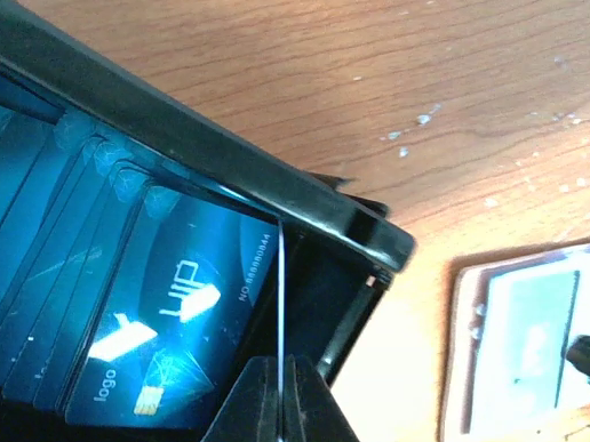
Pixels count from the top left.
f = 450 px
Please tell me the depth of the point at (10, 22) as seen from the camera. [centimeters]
about 7.0 centimeters

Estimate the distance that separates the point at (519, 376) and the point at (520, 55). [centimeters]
about 16.4 centimeters

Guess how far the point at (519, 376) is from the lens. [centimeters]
about 24.3 centimeters

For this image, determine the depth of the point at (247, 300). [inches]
about 6.7 inches

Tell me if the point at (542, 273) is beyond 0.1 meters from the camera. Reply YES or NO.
YES

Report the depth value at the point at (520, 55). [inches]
about 8.4 inches

